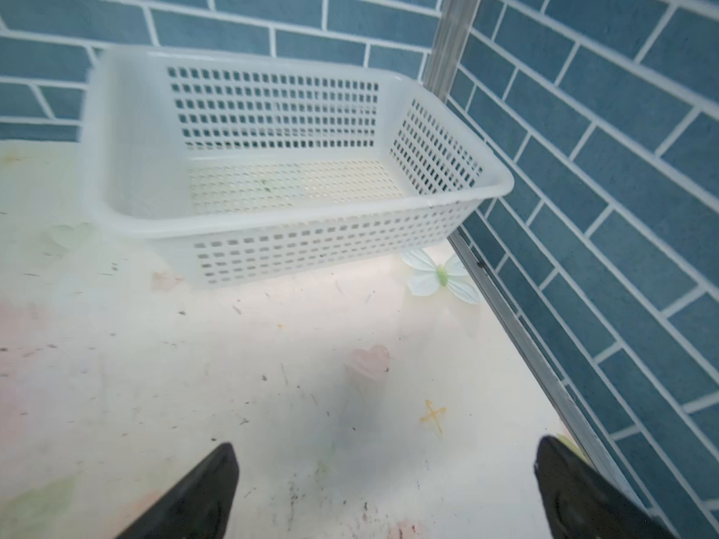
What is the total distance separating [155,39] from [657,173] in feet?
1.68

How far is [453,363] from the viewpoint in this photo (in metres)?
0.28

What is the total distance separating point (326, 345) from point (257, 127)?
283mm

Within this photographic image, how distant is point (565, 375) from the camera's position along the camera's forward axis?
13.17 inches

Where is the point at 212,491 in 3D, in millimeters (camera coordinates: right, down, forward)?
(-38, 55, 81)

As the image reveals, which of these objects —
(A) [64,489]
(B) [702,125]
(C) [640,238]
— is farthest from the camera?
(C) [640,238]

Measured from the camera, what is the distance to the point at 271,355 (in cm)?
25.6

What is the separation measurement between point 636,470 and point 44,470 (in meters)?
0.47

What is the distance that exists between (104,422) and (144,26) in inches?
14.64

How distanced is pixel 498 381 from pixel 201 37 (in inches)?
18.70

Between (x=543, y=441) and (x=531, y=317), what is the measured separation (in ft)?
1.09

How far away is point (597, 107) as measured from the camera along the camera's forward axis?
27.5 centimetres

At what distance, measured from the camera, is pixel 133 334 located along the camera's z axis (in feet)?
0.82

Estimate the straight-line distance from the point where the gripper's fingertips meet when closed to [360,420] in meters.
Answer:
0.15

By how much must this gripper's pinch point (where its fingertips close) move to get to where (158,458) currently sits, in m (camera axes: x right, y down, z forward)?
(-0.134, 0.061, 0.109)

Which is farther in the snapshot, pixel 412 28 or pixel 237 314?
pixel 412 28

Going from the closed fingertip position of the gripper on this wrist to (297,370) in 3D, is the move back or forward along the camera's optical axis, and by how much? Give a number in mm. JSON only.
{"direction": "forward", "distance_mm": 159}

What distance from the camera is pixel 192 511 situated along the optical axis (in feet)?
0.24

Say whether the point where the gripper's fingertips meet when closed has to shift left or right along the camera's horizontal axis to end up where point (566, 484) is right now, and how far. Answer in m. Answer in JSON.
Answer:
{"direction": "right", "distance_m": 0.047}

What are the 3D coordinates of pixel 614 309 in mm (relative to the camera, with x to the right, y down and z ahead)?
(248, 36, 276)

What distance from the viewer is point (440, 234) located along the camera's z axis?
1.148 ft

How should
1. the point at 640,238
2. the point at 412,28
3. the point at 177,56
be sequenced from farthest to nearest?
the point at 412,28
the point at 177,56
the point at 640,238

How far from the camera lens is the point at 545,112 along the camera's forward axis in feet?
1.07

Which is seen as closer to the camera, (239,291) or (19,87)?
(239,291)

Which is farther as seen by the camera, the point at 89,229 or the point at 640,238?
the point at 89,229

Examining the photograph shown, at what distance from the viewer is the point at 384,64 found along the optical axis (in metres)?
0.45

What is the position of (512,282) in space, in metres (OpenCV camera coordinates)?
(0.207, 0.017, 0.395)
